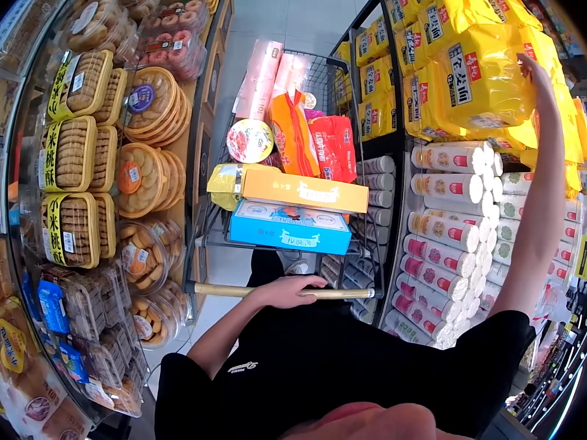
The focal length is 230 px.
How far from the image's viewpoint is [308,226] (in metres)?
0.502

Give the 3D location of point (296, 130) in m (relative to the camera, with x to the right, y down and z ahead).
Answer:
(0.008, -0.212, 0.506)

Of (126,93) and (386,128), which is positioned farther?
(386,128)

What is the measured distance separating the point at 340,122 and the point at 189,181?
63.0cm

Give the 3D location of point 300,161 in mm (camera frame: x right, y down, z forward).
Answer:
(18, -139, 526)

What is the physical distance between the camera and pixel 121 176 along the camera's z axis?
0.527m

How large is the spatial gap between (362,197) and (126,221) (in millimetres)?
678

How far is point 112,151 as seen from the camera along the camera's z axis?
0.380 m

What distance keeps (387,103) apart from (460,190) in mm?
515

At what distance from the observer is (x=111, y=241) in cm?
40.7

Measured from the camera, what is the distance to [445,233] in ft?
1.616

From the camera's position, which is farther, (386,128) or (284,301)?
(386,128)

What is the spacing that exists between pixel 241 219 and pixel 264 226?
53 mm

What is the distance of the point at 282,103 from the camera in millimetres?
504

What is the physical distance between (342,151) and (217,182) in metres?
0.342

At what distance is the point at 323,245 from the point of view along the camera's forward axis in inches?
20.20

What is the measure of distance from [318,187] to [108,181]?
49.3 cm

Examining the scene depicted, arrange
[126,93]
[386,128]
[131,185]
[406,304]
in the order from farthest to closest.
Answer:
[386,128]
[406,304]
[131,185]
[126,93]

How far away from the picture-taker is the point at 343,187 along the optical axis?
19.12 inches

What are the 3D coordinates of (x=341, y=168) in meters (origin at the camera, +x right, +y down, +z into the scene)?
(0.128, -0.138, 0.582)

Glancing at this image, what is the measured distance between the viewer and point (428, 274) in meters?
0.534

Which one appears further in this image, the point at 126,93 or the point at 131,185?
the point at 131,185

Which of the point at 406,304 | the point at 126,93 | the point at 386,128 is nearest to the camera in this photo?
the point at 126,93
